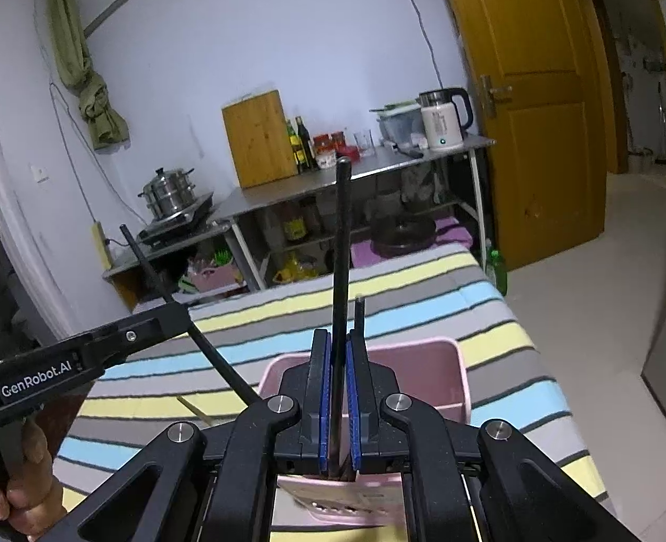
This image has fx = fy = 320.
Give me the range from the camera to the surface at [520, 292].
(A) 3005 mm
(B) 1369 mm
B
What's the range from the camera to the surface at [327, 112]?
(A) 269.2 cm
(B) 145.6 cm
B
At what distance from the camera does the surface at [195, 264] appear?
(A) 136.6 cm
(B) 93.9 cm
A
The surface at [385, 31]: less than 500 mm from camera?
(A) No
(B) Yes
A
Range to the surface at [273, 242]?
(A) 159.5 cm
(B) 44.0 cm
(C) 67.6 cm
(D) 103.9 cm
A
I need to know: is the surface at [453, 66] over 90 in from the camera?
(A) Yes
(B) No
B
